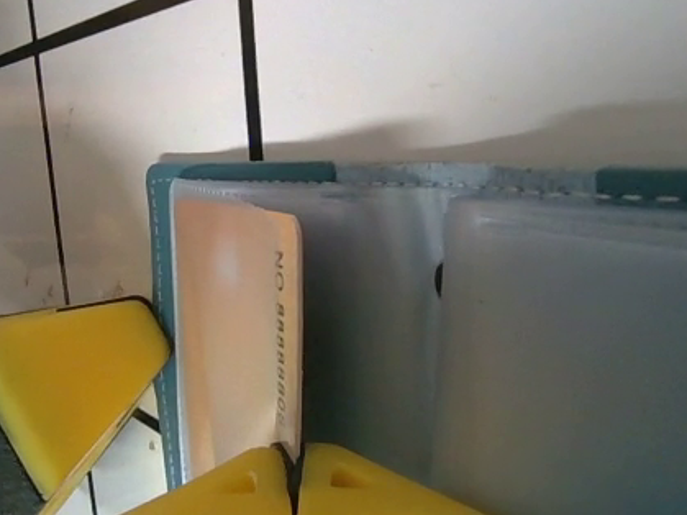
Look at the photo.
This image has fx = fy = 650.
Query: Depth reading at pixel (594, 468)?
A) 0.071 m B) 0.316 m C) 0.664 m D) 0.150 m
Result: A) 0.071 m
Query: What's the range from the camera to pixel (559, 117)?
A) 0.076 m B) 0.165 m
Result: A) 0.076 m
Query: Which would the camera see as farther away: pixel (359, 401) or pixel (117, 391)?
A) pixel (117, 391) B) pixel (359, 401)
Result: A) pixel (117, 391)
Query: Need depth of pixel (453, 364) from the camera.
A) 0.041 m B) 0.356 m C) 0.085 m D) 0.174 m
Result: C) 0.085 m
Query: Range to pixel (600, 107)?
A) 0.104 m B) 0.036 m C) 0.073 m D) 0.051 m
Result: C) 0.073 m
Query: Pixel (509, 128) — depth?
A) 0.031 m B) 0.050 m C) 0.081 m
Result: C) 0.081 m
